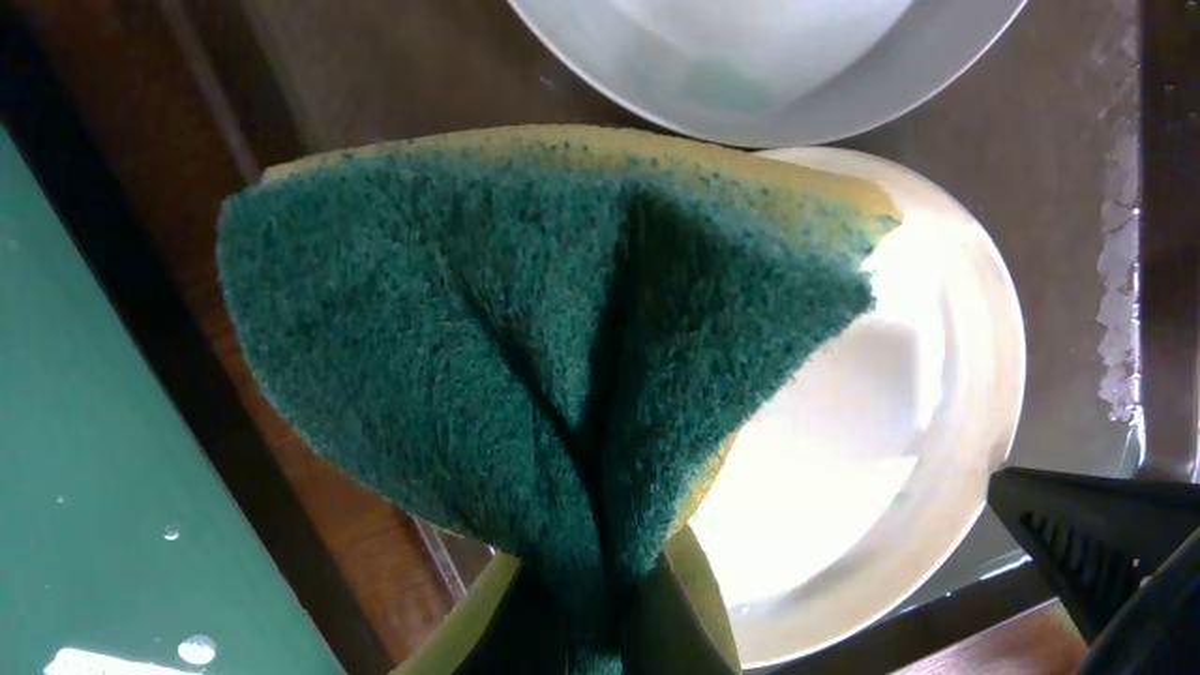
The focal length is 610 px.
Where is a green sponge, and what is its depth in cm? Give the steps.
Location: (531, 299)
Edge pixels: (334, 154), (731, 433)
Size in pixels = sqrt((731 - 334)^2 + (433 - 154)^2) = 485 px
Real size ≈ 5.3 cm
Distance = focal length * real size / size in pixels = 610 * 5.3 / 485 = 6.7 cm
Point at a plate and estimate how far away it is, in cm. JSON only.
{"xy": [844, 503], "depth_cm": 24.1}
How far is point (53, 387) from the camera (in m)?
0.171
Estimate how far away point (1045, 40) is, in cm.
20.5
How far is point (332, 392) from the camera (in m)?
0.071
